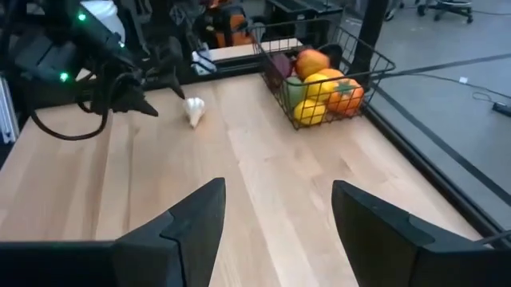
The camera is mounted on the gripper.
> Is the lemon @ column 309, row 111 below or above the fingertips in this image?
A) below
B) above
B
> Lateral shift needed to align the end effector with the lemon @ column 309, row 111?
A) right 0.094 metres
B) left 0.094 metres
A
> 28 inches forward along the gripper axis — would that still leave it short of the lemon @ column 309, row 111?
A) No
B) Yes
A
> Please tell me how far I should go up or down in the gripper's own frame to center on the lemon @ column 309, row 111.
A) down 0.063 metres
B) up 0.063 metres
A
